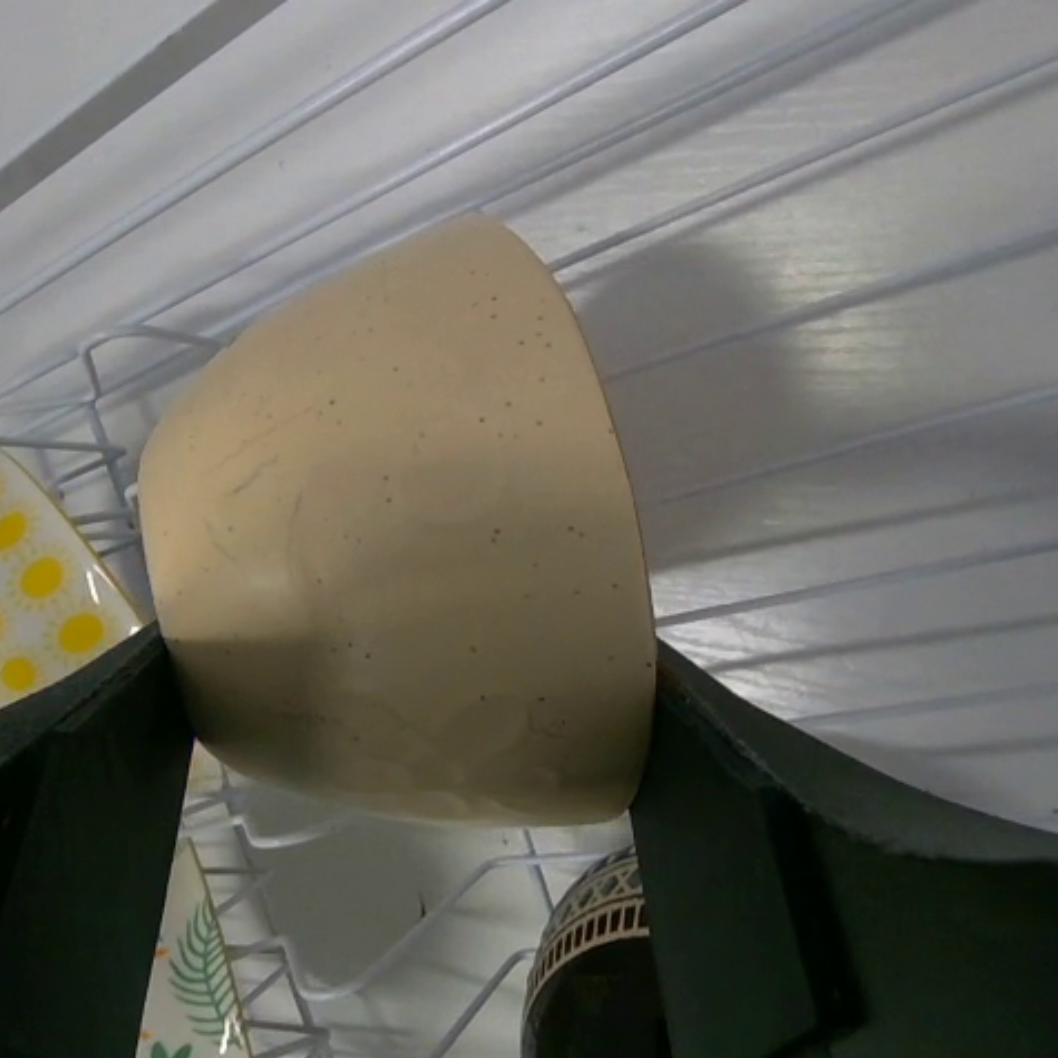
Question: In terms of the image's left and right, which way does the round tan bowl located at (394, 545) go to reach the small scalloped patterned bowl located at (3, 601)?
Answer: left

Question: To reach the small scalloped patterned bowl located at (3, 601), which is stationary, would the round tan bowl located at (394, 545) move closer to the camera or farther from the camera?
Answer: farther

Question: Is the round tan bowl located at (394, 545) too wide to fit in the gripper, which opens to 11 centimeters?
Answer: no

